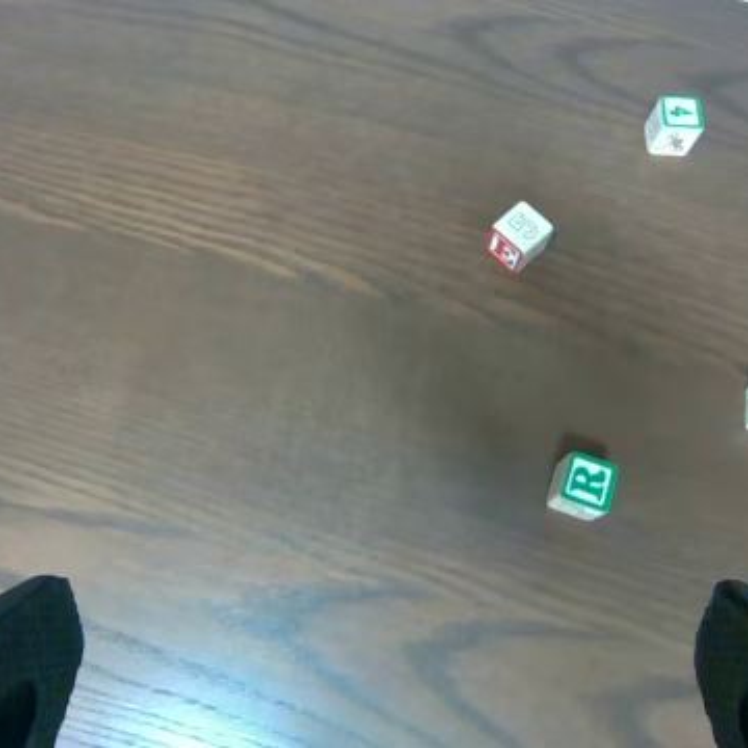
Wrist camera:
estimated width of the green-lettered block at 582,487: 1.4 inches
